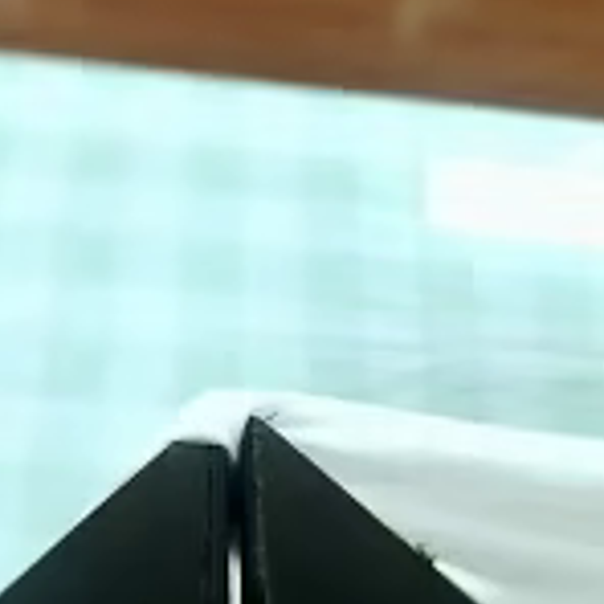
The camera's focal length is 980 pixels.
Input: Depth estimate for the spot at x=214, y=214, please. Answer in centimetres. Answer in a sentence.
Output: Looking through the camera, the spot at x=214, y=214 is about 63.4 cm away.
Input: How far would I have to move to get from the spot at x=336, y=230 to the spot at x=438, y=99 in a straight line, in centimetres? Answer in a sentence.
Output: The distance of the spot at x=336, y=230 from the spot at x=438, y=99 is about 14.7 cm.
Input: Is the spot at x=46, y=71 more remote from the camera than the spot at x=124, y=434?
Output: yes
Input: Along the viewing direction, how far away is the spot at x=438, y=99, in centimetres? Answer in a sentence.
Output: The spot at x=438, y=99 has a depth from the camera of 72.1 cm.
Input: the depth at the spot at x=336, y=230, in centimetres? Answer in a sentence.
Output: The spot at x=336, y=230 appears at a camera distance of 64.6 cm.
